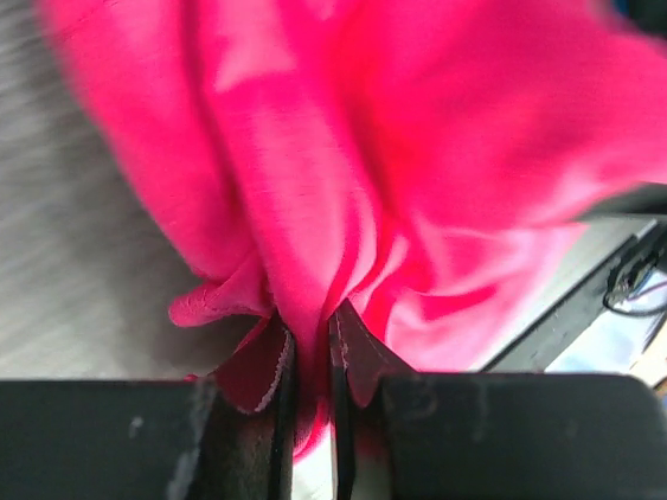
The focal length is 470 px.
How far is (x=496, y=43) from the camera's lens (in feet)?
0.378

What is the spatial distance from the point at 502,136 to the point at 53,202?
0.118m

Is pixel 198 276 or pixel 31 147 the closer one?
pixel 31 147

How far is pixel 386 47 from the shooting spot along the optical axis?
0.411 ft

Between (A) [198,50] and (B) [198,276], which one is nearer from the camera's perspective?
(A) [198,50]

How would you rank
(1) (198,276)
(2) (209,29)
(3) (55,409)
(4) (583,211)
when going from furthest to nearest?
(1) (198,276), (4) (583,211), (2) (209,29), (3) (55,409)

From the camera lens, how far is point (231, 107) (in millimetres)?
113

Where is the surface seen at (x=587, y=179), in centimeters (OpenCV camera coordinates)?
(6.4, -1.8, 11.7)

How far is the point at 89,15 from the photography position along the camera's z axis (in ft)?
0.324

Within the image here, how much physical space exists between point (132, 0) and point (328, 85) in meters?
0.053

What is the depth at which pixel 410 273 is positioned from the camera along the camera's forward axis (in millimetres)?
151

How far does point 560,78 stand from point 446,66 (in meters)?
0.028

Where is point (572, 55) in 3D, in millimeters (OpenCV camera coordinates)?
(56, -46, 109)

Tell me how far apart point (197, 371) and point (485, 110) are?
0.143m

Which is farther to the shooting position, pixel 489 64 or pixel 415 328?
pixel 415 328

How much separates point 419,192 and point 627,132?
0.052 m

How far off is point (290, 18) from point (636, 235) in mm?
500

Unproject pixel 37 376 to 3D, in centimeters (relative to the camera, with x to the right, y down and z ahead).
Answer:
(-9.2, 3.9, 14.3)

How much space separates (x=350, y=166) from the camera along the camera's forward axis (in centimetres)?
12.8

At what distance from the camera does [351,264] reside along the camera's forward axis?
12.6cm

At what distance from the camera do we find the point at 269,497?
0.063m

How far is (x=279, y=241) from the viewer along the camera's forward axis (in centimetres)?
11.6

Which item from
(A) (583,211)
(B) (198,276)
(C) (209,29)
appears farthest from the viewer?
(B) (198,276)
